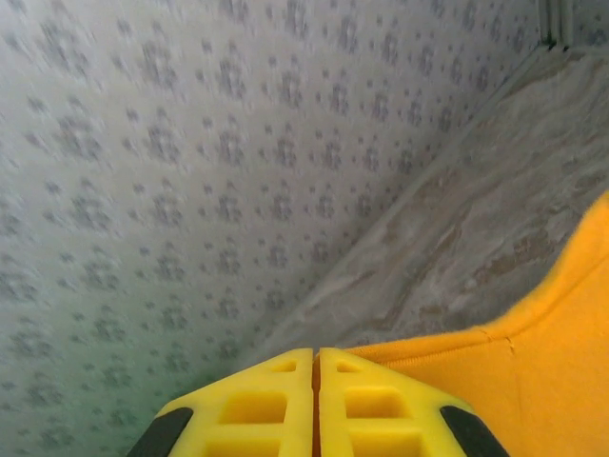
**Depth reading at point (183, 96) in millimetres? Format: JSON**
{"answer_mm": 436}

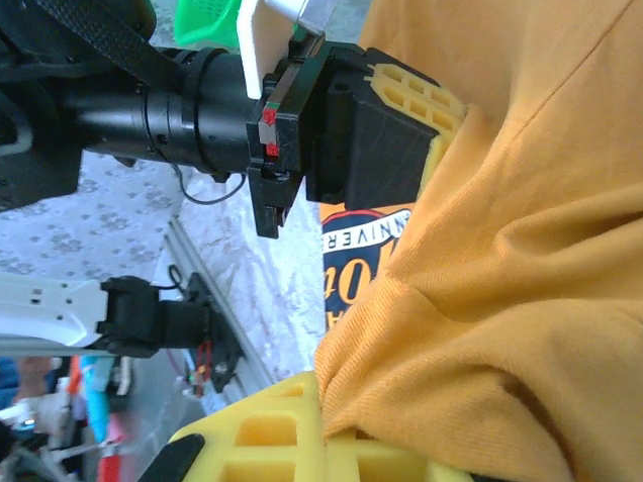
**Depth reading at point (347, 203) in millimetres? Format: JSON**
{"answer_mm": 193}

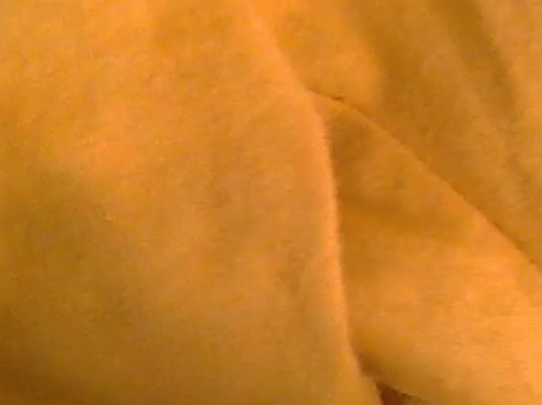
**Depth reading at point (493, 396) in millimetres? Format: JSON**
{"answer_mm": 81}

